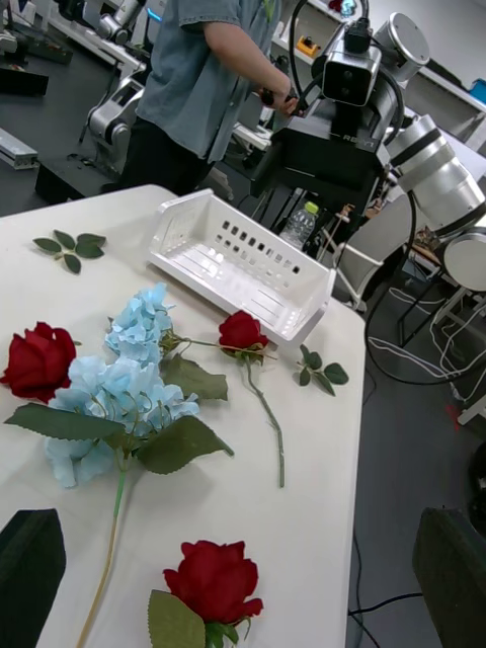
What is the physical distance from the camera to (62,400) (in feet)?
1.285

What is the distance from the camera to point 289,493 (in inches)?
20.71

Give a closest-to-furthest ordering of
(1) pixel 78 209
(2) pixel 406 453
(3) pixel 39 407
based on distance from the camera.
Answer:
(3) pixel 39 407
(1) pixel 78 209
(2) pixel 406 453

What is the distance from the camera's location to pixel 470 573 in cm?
7.8

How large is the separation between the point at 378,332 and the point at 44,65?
14.893 feet

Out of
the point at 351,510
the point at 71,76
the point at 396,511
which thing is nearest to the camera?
the point at 351,510

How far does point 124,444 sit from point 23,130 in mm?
3213

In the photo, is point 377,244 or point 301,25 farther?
point 301,25

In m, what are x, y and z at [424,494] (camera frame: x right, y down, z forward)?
(0.858, 0.798, 1.839)

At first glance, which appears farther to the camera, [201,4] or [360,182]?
[201,4]

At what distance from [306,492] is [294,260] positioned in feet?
1.821

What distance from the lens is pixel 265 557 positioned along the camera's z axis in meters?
0.442

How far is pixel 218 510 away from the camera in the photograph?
457mm

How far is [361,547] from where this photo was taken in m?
1.458

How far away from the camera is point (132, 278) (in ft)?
2.395

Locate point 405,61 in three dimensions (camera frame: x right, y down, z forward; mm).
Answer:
(178, -286, 425)

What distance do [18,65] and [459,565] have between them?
453.4 cm

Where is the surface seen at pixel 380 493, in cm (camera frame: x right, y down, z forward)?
(60.4, 73.6, 171.1)

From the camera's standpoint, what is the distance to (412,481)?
1872 mm

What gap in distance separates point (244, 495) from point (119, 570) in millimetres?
173

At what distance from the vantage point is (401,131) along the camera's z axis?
0.482m

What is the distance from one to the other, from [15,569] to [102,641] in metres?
0.325
